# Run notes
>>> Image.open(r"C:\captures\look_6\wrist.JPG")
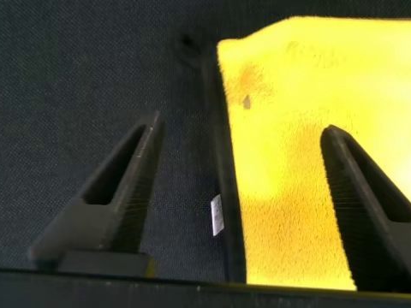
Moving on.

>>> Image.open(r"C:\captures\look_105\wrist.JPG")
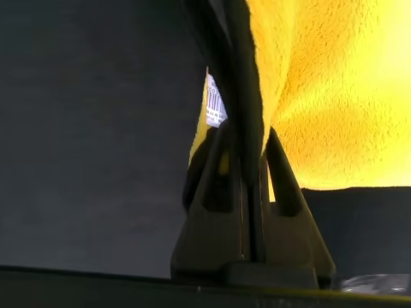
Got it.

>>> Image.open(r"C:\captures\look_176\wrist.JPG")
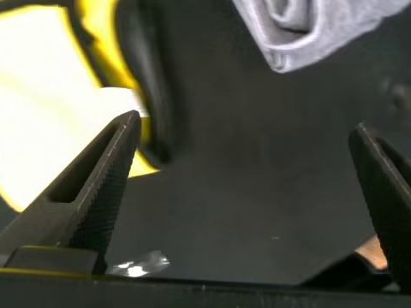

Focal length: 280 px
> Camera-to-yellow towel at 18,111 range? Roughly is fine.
Around 20 cm.
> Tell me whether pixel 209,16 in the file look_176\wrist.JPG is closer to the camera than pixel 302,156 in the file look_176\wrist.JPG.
yes
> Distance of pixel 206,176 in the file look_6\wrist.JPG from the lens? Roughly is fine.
Approximately 18 cm.
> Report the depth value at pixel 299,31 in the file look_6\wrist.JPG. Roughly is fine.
Somewhere near 15 cm.
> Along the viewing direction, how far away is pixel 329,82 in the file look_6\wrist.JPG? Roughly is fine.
Roughly 15 cm from the viewpoint.
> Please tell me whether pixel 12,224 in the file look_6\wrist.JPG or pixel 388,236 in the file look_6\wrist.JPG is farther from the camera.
Pixel 12,224 in the file look_6\wrist.JPG, by depth.
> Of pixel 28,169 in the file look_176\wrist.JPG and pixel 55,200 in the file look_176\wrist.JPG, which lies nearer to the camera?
It looks like pixel 55,200 in the file look_176\wrist.JPG is nearer.
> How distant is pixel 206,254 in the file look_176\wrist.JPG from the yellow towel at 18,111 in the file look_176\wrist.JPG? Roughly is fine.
~22 cm
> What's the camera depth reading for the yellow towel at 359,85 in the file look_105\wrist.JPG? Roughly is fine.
Around 15 cm.
